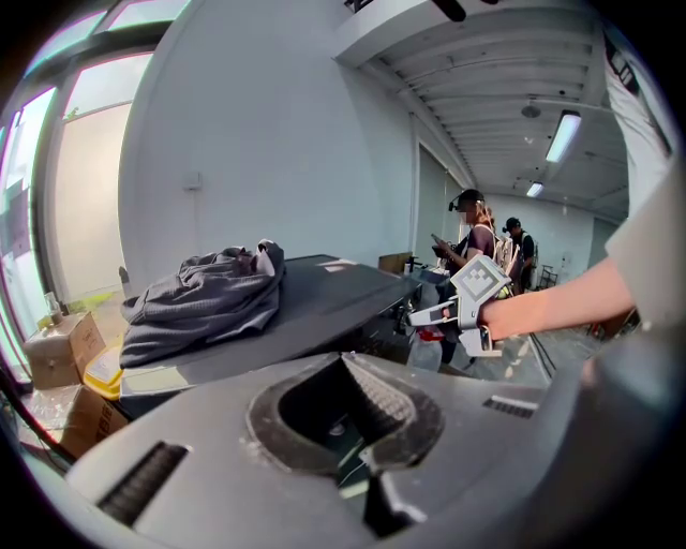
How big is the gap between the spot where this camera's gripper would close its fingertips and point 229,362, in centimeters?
15.0

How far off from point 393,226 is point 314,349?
4.990 feet

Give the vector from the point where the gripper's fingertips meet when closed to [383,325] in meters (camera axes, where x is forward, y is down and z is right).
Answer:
(0.171, 0.038, 0.069)

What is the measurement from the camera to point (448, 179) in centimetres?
253.1

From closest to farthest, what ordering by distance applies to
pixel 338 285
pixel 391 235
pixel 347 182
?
1. pixel 338 285
2. pixel 347 182
3. pixel 391 235

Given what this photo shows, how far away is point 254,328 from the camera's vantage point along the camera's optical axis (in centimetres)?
21.6

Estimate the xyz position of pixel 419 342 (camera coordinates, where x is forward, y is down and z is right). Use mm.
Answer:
(809, 375, 439)

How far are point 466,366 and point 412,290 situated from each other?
1.708 metres

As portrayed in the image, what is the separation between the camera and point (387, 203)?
135.0cm

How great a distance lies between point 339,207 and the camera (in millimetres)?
1039

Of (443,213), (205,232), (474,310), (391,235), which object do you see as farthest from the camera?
(443,213)

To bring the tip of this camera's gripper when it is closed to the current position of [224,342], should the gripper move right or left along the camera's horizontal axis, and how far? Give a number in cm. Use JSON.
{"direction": "left", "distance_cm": 16.4}

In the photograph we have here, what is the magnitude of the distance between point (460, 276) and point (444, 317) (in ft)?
0.250

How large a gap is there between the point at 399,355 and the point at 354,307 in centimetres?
20.9

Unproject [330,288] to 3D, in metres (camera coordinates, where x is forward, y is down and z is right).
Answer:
(0.361, 0.031, -0.022)

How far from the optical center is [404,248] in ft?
5.630

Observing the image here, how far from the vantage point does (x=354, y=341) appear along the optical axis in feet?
0.768

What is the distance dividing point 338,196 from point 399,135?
105.5 cm

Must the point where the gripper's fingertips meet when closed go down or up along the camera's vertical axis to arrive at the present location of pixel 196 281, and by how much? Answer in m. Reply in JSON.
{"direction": "up", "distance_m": 0.044}

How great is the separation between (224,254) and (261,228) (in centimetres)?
51.7

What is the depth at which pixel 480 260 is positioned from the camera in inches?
8.20

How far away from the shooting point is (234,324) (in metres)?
0.205

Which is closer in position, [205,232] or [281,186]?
[205,232]

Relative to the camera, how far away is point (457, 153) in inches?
82.27

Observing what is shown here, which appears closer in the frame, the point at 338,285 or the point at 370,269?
the point at 338,285

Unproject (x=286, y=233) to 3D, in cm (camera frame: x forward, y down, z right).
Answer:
(86.4, -23.6, -30.1)

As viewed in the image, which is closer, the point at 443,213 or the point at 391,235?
the point at 391,235
